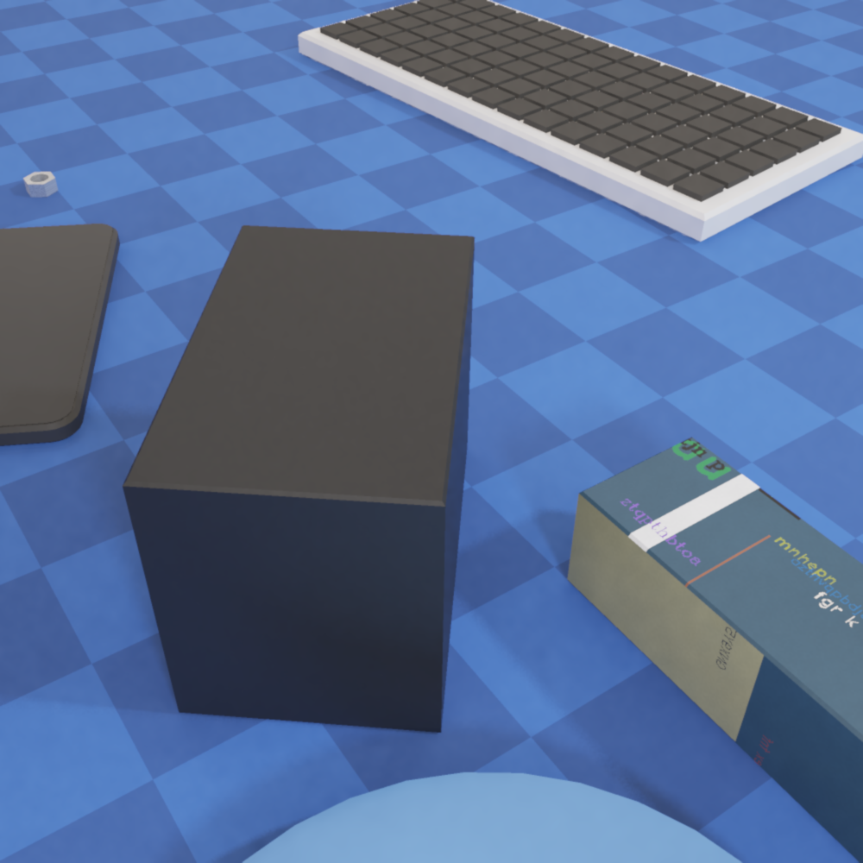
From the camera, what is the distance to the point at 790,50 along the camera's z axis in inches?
25.42

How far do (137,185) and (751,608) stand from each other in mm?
367

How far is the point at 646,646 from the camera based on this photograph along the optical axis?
0.936ft

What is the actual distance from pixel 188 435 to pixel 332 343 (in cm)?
4.6

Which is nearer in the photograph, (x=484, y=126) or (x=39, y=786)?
(x=39, y=786)

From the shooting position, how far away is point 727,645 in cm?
25.4

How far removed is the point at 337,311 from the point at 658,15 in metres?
0.517

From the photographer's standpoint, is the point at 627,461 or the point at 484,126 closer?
the point at 627,461

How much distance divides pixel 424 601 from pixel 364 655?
25mm

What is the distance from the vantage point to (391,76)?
0.577 meters

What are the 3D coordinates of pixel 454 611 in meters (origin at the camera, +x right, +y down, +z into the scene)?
(0.007, 0.052, 0.300)

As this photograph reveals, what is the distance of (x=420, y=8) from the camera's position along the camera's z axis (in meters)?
0.651

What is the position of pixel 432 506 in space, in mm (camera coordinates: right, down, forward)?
(0, 15, 217)

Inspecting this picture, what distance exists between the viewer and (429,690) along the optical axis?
0.257m

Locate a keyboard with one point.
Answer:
[589,110]

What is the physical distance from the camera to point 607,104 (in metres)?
0.539

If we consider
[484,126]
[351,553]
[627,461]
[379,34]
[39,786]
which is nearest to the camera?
[351,553]

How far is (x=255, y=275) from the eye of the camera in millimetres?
285
